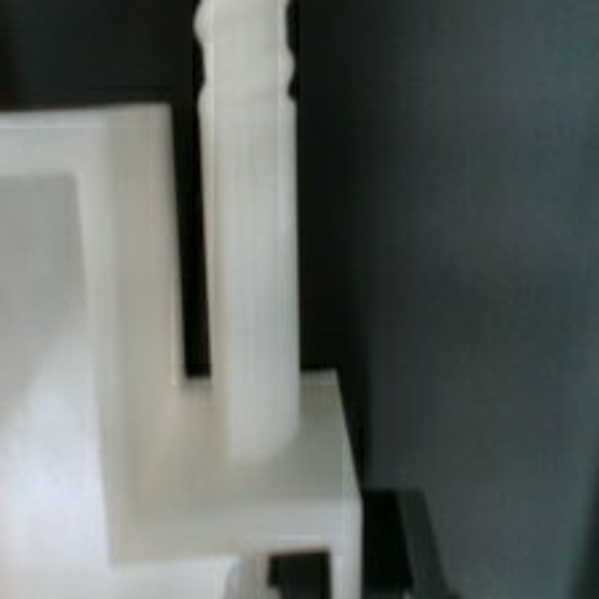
Operator: Kindly provide the distance between the spot at pixel (65, 391) and the spot at pixel (381, 76). [centimetres] No need to be exact.
Robot: About 7cm.
Operator: Along the viewing direction, how far away is the spot at pixel (474, 70) in centimetres? No need to be exact.
Robot: About 8cm.
Operator: Checking: how far is the spot at pixel (65, 391) from my camera right now in centimetres? No need to be exact.
Robot: About 8cm.
Operator: Estimate how far from the lens the spot at pixel (557, 488) is. [centimetres] No need to be exact.
Robot: About 9cm.
Operator: Determine the distance from the spot at pixel (514, 391) to the spot at pixel (474, 70). [centimetres] No need to be exact.
Robot: About 4cm.
